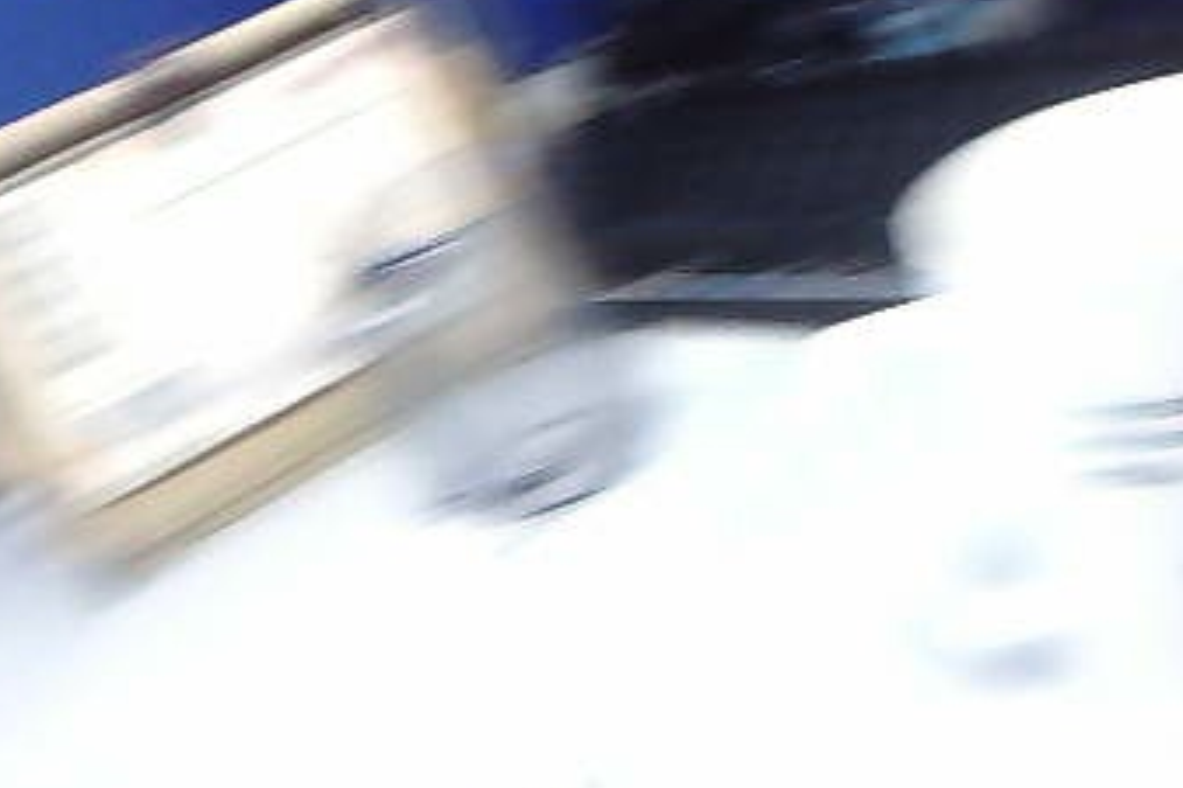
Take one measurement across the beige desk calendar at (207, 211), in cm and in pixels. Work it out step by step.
Actual size: about 15.7 cm
Opposite edges: (144, 68), (319, 462)
Size in pixels = sqrt((319 - 144)^2 + (462 - 68)^2) = 431 px
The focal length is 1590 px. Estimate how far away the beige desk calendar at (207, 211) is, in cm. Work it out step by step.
Depth = focal length * actual size / size in pixels = 1590 * 15.7 / 431 = 57.9 cm
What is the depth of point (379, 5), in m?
0.61
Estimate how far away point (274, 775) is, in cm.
43.2
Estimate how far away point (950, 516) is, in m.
0.43
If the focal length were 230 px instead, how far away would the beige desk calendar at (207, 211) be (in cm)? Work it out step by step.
Depth = focal length * actual size / size in pixels = 230 * 15.7 / 431 = 8.4 cm
